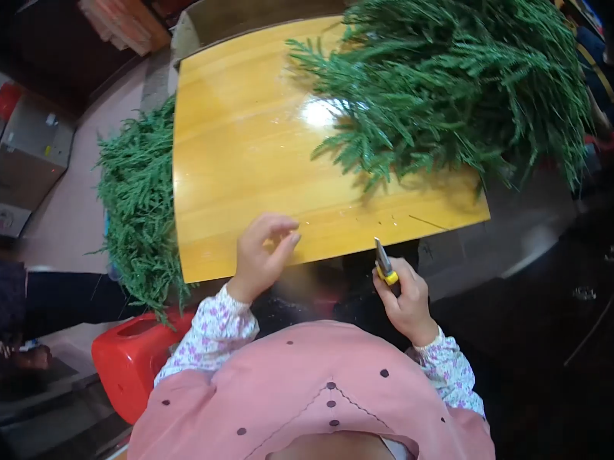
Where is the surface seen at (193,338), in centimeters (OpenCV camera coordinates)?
(-17.2, 16.4, 30.3)

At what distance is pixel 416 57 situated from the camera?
0.309m

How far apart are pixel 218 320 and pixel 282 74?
478 millimetres

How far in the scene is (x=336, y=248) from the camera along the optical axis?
1.221ft

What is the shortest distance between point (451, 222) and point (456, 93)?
0.219 meters

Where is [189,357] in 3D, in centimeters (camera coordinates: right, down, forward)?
(-17.7, 19.2, 28.7)

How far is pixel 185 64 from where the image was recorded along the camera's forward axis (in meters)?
0.453

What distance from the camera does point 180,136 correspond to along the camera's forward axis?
16.80 inches

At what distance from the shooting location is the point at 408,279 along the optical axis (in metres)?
0.288

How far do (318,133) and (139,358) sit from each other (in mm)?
702

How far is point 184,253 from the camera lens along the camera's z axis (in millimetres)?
401

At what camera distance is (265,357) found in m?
0.260

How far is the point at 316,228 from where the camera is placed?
382mm

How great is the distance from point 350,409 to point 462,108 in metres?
0.414

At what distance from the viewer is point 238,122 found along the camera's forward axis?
1.358 ft

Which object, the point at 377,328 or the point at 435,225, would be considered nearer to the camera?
the point at 435,225

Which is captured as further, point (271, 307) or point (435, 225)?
point (271, 307)

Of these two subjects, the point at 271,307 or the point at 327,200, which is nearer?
the point at 327,200

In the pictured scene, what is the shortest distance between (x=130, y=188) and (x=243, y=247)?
468 mm

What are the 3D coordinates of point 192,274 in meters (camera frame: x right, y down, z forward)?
(-0.212, 0.083, 0.400)

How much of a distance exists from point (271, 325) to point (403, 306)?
9.86 inches
